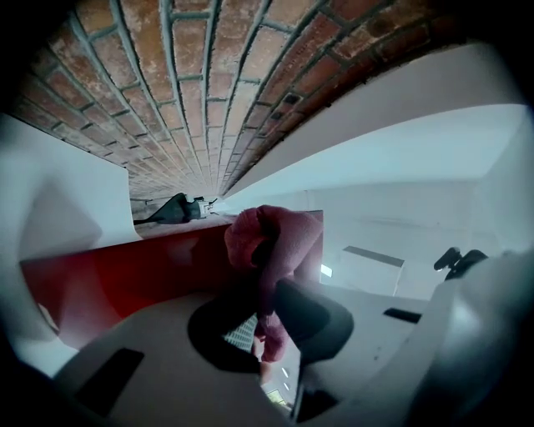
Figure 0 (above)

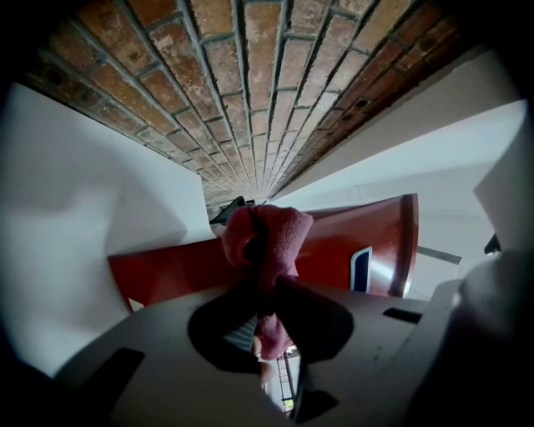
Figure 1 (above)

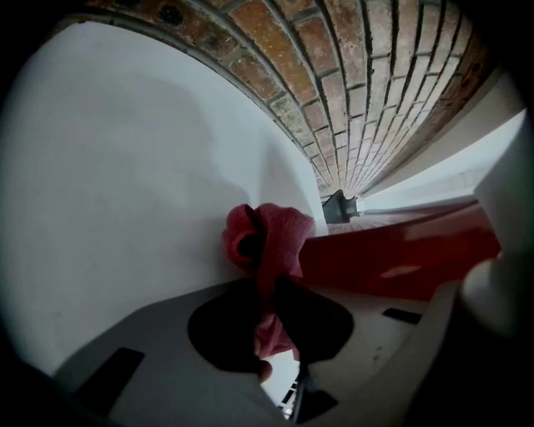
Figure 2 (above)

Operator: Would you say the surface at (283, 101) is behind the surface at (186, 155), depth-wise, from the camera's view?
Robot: Yes.
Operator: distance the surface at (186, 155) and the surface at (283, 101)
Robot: 24.6 cm.
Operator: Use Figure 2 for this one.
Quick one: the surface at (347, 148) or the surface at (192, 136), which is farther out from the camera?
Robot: The surface at (347, 148).
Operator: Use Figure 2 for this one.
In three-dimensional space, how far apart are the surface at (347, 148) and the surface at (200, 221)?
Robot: 60.4 cm.
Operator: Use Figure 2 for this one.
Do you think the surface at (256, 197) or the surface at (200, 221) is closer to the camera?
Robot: The surface at (200, 221).
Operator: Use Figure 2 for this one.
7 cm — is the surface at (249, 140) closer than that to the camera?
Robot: No.
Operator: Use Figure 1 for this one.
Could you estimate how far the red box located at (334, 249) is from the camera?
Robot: 12.7 cm.
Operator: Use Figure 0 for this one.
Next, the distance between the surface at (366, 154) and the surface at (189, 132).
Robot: 50.6 cm.
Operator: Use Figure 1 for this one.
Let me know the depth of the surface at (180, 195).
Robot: 41.4 cm.
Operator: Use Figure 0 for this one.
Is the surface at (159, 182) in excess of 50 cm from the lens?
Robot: Yes.
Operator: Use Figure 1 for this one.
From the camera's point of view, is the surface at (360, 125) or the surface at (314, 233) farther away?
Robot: The surface at (360, 125).
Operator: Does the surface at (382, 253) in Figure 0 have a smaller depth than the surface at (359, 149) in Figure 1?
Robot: No.
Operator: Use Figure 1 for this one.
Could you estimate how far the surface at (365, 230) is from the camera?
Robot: 12.9 cm.
